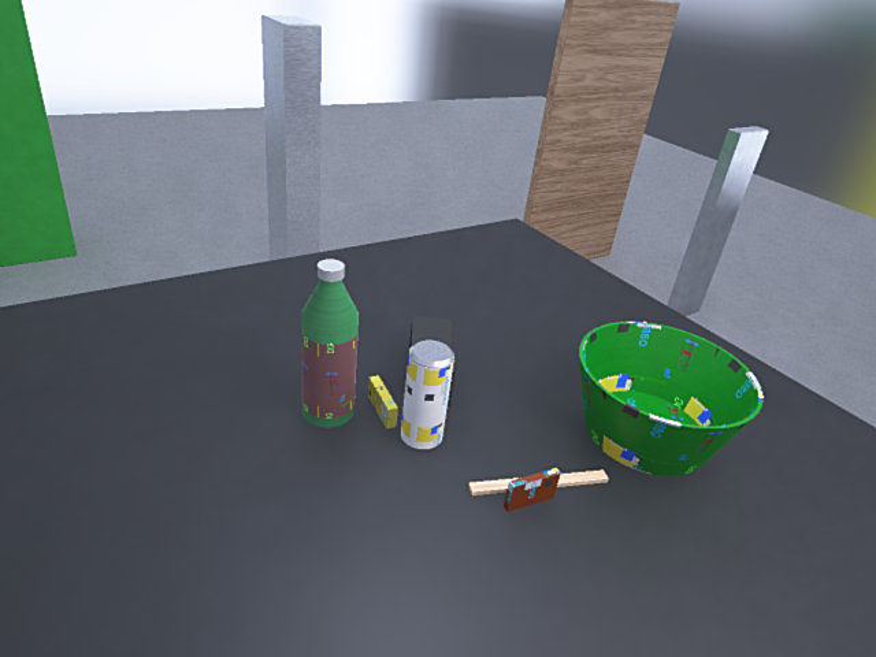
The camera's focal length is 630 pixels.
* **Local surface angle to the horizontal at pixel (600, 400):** 74 degrees
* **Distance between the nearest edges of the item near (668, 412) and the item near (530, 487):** 0.099 meters
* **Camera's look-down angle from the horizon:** 32 degrees
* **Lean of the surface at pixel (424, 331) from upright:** 90 degrees
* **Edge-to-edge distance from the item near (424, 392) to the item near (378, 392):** 0.010 meters
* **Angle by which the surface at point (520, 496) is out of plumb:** 0 degrees
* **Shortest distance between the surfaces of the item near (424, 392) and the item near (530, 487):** 0.116 meters
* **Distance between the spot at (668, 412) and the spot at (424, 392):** 0.380 meters
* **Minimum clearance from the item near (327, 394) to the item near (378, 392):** 0.026 meters
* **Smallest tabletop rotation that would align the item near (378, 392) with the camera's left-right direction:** 65 degrees
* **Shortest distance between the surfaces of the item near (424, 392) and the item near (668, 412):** 0.169 meters
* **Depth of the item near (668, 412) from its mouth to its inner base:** 0.099 meters
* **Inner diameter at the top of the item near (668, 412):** 0.219 meters
